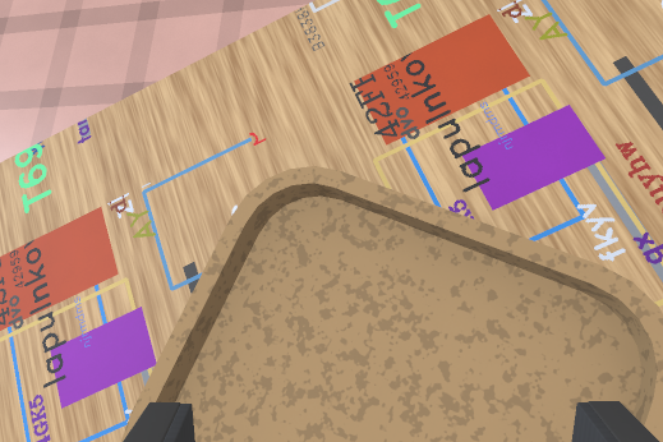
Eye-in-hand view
[request] The tray near column 399, row 369 on the left side of the tool? Reply YES or NO.
[reply] NO
[request] How far forward until the jaws are level with the tray near column 399, row 369? Use a full sentence.
[reply] Moving straight along its axis, the tool tip reaches the level of the tray near column 399, row 369 after 76 mm.
[request] The surface at column 230, row 284: nearer than 300 mm to the end effector's fingertips? Reply YES or NO.
[reply] YES
